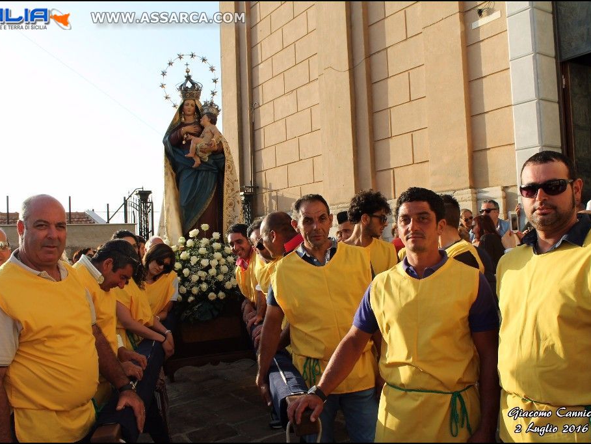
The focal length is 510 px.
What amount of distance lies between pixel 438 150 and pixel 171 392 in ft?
19.2

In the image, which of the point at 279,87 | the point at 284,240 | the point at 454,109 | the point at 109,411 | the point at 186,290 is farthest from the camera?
the point at 279,87

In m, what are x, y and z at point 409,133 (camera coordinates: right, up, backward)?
(2.10, 1.64, -9.41)

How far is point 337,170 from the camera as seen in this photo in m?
10.8

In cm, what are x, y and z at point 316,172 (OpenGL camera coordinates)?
(48, 113, -1149)

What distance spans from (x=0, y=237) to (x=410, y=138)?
749cm

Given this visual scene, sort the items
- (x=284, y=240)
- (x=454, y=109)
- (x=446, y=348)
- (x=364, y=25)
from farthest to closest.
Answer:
(x=364, y=25) → (x=454, y=109) → (x=284, y=240) → (x=446, y=348)

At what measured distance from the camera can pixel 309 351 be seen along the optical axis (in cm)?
290

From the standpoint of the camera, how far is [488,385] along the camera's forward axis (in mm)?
2128

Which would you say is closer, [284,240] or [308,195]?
[308,195]

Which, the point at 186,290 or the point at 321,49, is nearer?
the point at 186,290

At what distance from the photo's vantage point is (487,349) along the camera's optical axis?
2.14 metres

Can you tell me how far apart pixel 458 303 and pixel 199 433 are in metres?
2.83

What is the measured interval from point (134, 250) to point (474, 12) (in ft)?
22.9

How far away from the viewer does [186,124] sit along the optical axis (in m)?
7.36

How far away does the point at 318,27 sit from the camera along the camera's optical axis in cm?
1117

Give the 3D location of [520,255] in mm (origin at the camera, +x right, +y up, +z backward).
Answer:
(920, -137, -2093)

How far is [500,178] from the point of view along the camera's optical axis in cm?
789

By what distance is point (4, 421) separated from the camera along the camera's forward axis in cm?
218

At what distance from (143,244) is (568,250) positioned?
5.44 metres

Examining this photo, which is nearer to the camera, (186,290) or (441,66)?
(186,290)

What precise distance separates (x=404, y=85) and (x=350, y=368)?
794 centimetres

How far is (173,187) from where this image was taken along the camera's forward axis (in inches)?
298
